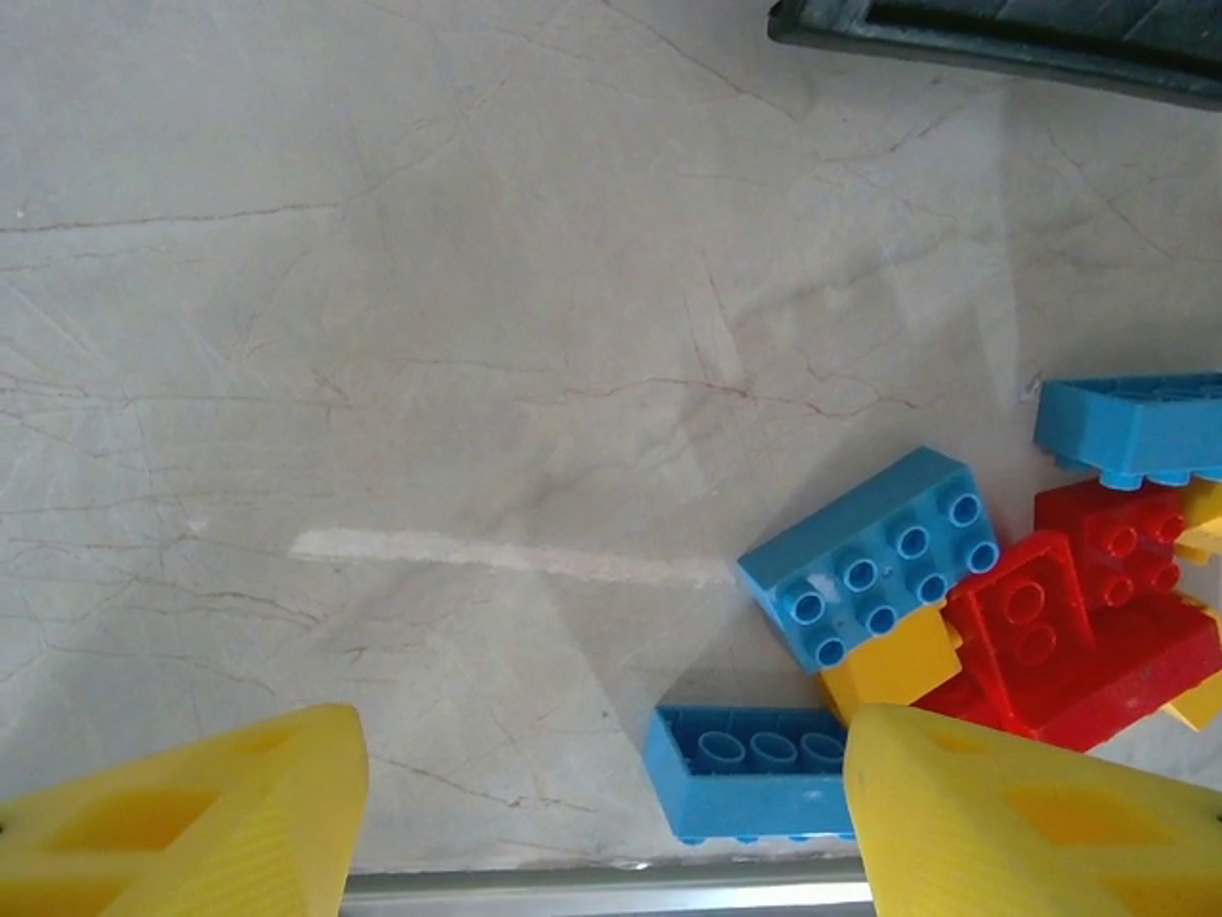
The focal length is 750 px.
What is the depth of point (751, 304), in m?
0.19
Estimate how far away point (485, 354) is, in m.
0.18
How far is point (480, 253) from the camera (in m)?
0.17
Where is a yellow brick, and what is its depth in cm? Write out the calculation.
Pixel: (898, 667)
Edges: (833, 706), (950, 633)
Span in pixels = sqrt((950 - 833)^2 + (706 - 633)^2) = 138 px
True span: about 3.9 cm
Distance = focal length * true span / span in pixels = 750 * 3.9 / 138 = 21.2 cm
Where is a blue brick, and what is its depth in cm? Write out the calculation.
Pixel: (736, 772)
Edges: (749, 709), (749, 841)
Span in pixels = 841 - 709 = 132 px
True span: about 3.7 cm
Distance = focal length * true span / span in pixels = 750 * 3.7 / 132 = 21.0 cm
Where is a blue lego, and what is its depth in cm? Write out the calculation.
Pixel: (881, 554)
Edges: (773, 620), (978, 494)
Span in pixels = sqrt((978 - 773)^2 + (620 - 494)^2) = 241 px
True span: about 6.2 cm
Distance = focal length * true span / span in pixels = 750 * 6.2 / 241 = 19.3 cm
